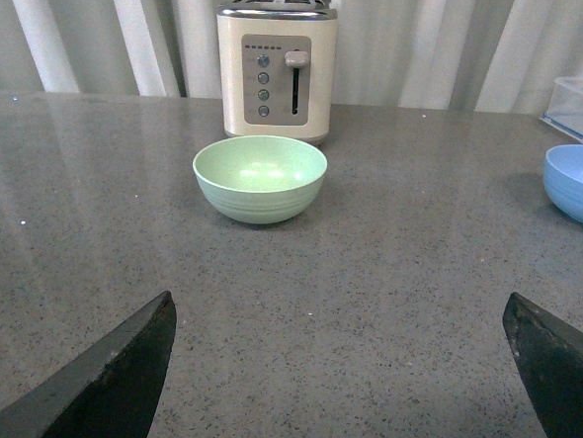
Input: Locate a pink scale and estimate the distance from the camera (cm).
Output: This image doesn't seem to have a pink scale in it.
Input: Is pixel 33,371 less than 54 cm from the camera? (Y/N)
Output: Y
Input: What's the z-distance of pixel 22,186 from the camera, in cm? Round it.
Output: The camera is separated from pixel 22,186 by 46 cm.
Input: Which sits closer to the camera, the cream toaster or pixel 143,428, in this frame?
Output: Out of the cream toaster and pixel 143,428, closest to the camera is pixel 143,428.
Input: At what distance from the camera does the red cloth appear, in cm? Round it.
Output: I can't see the red cloth here.
